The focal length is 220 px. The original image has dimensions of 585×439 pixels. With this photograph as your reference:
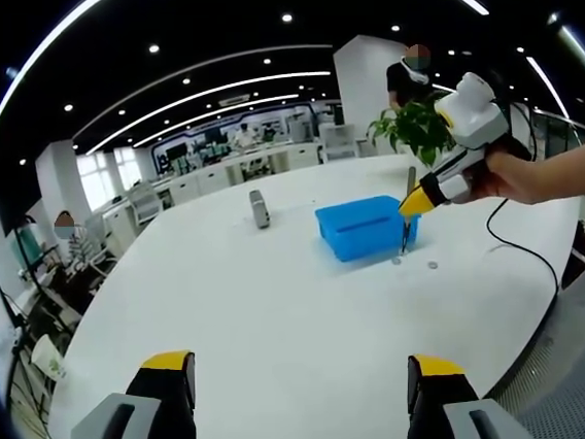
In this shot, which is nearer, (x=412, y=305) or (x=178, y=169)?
(x=412, y=305)

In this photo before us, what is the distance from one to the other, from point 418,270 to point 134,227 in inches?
127.28

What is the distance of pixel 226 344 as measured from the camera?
0.733 feet

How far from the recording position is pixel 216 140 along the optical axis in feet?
16.526

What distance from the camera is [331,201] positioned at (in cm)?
59.5

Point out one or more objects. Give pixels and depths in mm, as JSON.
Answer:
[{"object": "loose washer", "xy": [432, 263], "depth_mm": 281}, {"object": "blue container", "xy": [360, 225], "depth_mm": 431}]

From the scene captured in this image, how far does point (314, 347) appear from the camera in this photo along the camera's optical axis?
0.660 feet

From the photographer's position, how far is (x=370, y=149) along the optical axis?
9.190ft

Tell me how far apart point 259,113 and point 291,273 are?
5508 millimetres

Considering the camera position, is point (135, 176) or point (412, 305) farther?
point (135, 176)

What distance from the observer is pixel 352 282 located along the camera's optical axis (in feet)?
0.934

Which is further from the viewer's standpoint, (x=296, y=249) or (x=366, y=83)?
(x=366, y=83)

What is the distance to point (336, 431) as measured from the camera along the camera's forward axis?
112 mm

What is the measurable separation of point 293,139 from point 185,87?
273.1 centimetres

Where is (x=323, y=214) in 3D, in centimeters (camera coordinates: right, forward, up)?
(6.0, 41.3, 0.9)

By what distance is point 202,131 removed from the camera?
5025 mm

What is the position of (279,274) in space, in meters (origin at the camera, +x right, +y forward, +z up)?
(-0.021, 0.337, -0.087)

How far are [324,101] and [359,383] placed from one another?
5952mm
